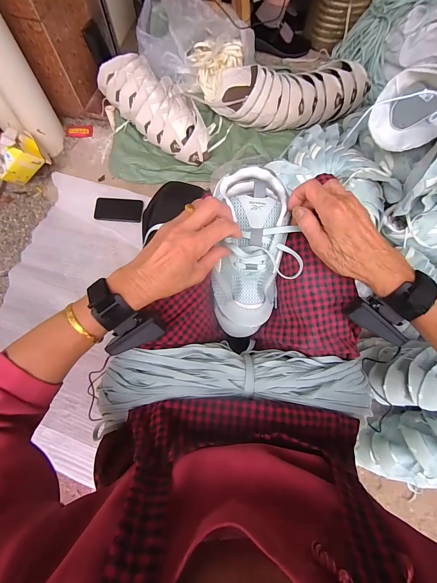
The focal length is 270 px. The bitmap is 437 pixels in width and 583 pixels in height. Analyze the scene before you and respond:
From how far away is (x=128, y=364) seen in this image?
38.1cm

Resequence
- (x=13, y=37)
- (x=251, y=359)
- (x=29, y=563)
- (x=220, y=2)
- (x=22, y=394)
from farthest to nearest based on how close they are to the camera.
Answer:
(x=220, y=2) > (x=13, y=37) > (x=251, y=359) > (x=22, y=394) > (x=29, y=563)

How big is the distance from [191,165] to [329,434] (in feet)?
2.657

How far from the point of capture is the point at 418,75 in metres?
0.601

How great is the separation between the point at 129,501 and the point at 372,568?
0.563 ft

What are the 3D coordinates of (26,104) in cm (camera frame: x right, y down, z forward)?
(-57.2, -55.8, 80.8)

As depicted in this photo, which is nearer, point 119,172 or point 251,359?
point 251,359

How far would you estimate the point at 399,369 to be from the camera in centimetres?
57.6

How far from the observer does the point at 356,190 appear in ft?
2.344

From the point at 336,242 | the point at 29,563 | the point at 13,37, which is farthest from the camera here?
the point at 13,37

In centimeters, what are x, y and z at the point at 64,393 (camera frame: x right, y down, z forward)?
(-42.6, 28.2, 75.0)

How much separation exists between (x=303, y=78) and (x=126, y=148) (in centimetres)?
57.8

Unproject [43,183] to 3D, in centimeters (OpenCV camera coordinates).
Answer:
(-61.8, -38.2, 95.7)

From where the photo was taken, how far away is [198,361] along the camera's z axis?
357mm

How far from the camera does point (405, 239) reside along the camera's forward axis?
695 millimetres

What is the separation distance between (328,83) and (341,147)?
0.227 meters

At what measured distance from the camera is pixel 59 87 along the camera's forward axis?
33.96 inches

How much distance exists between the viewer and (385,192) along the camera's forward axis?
72.7 cm

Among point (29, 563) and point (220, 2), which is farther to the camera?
point (220, 2)

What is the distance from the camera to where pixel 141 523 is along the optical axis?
0.635ft

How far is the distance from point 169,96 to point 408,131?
0.630 meters

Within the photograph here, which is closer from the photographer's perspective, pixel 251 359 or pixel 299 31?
pixel 251 359

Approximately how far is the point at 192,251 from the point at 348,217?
0.173 metres
